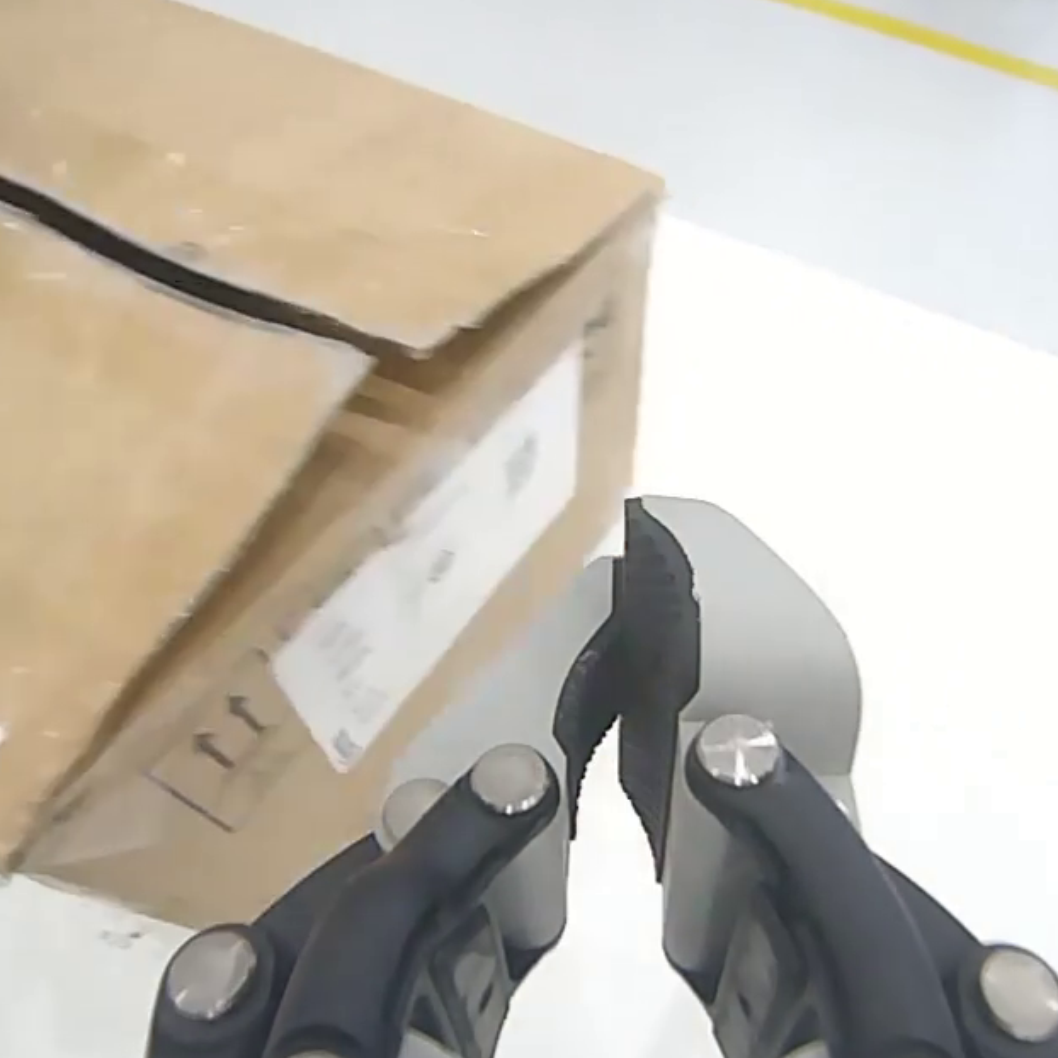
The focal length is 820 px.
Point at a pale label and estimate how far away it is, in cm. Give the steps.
Position in the image: (431, 567)
Edge pixels: (301, 722), (577, 421)
Apparent size = sqrt((577 - 301)^2 + (722 - 421)^2) = 408 px
True size: about 12.5 cm
Depth = focal length * true size / apparent size = 820 * 12.5 / 408 = 25.1 cm
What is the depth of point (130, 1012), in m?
0.271
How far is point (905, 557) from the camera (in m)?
0.376
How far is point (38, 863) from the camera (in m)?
0.148
